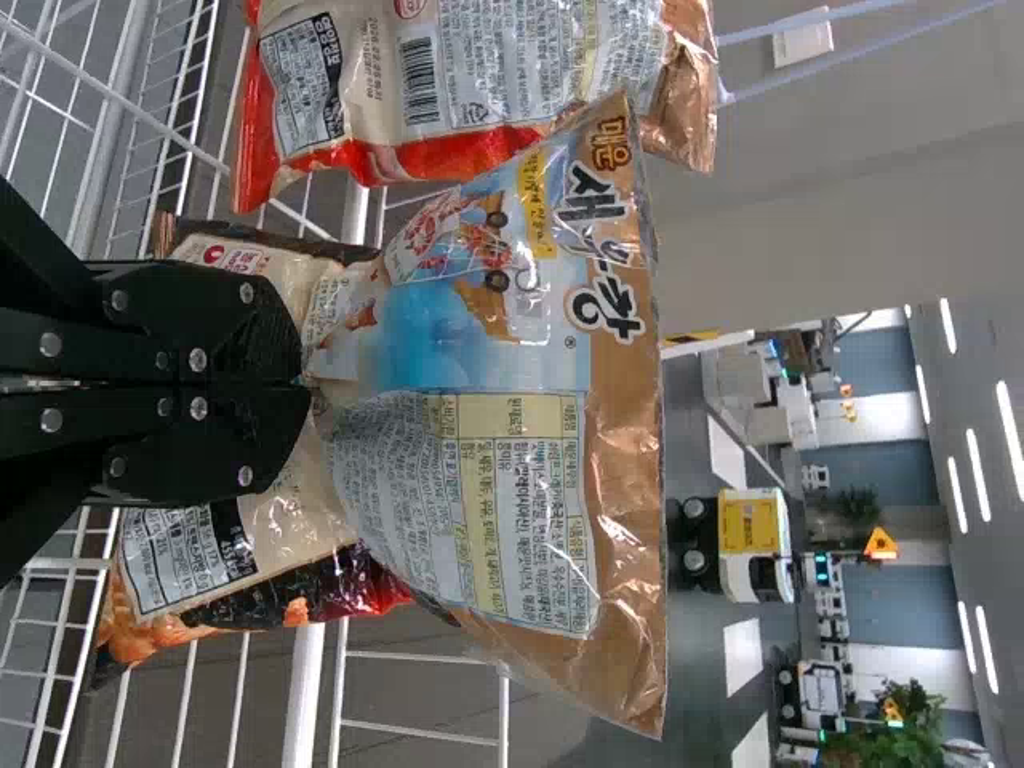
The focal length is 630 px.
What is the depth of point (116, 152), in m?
0.503
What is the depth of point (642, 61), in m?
0.244
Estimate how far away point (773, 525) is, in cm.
382.1
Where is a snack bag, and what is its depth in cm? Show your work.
Location: (389, 92)
Edges: (244, 105), (712, 105)
Span in the image = 712 - 244 = 468 px
Physical span ≈ 19.9 cm
Depth = focal length * physical span / span in the image = 630 * 19.9 / 468 = 26.8 cm
